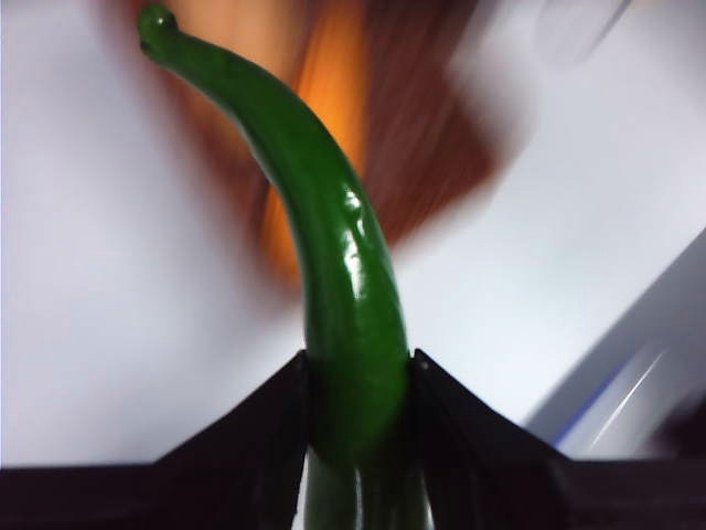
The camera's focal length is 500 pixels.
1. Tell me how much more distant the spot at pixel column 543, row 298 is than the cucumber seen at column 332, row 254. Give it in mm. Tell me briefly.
Close to 370 millimeters.
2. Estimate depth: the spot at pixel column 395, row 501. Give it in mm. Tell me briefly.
Somewhere near 108 millimeters.
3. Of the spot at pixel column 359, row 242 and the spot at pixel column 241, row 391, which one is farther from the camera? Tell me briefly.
The spot at pixel column 241, row 391 is further away.
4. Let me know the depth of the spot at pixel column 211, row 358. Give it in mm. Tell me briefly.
Somewhere near 380 millimeters.
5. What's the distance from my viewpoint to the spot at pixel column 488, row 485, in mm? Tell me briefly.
74 millimeters, roughly.
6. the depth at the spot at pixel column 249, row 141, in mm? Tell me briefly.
127 millimeters from the camera.
